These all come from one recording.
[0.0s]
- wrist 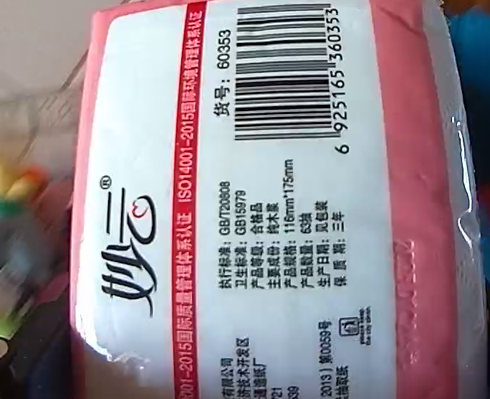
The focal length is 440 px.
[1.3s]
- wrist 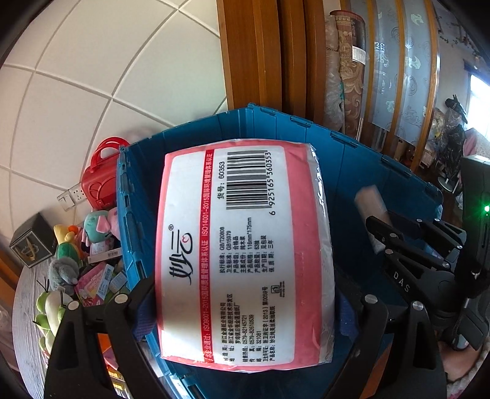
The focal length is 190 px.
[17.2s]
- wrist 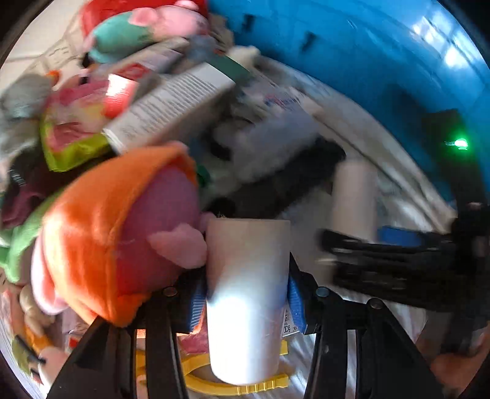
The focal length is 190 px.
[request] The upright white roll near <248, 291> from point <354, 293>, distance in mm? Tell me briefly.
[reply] roughly 157 mm
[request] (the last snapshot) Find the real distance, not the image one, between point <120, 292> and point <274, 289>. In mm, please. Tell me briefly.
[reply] Estimated: 70 mm.
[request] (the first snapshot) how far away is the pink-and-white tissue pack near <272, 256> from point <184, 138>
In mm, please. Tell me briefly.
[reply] It comes to 30 mm.
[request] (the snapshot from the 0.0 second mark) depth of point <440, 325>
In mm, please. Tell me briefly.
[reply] Depth: 76 mm.
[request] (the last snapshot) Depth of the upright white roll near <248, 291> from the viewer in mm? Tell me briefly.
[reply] The upright white roll near <248, 291> sits about 80 mm away.
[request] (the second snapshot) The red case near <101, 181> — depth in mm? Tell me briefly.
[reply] 481 mm, roughly.
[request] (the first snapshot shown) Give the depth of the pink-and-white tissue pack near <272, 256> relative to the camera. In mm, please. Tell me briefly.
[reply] The camera is 83 mm from the pink-and-white tissue pack near <272, 256>.
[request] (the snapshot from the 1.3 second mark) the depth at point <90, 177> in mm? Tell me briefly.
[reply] It's about 462 mm away.
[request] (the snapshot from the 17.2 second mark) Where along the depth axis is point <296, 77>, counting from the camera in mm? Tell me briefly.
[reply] Roughly 270 mm from the viewpoint.
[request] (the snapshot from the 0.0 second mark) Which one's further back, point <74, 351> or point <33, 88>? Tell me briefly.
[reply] Point <33, 88> is the more distant one.
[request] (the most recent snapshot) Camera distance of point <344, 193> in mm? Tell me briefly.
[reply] Its depth is about 180 mm.
